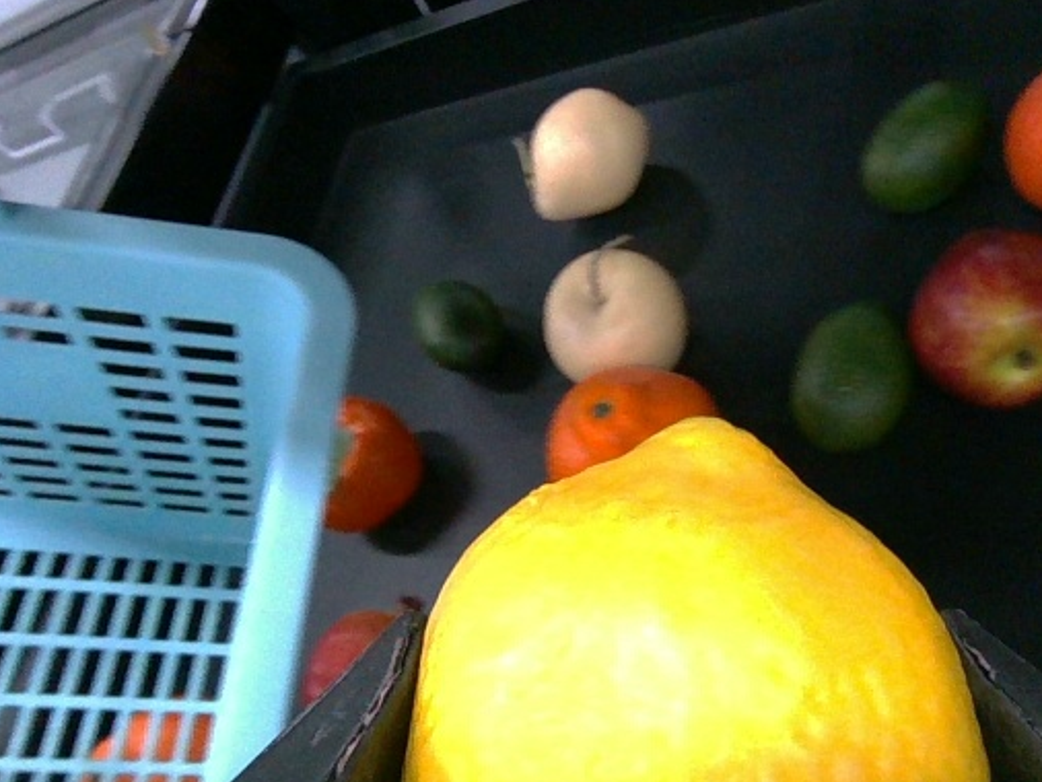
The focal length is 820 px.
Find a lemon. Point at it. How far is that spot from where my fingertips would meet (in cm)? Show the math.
Where the fingertips would meet: at (673, 645), depth ≈ 10.0 cm
Lemon: at (705, 700), depth ≈ 6.7 cm
Ahead = object depth - fingertip depth = 6.7 - 10.0 = -3.3 cm
Right of the fingertips ≈ 0.0 cm
Down from the fingertips ≈ -0.3 cm
Straight-line distance = √(ahead² + right² + down²) = √((-3.3)² + 0.0² + (-0.3)²) = 3.3 cm
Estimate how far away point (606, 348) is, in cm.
45.5
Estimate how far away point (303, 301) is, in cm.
28.1
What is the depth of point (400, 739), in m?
0.081
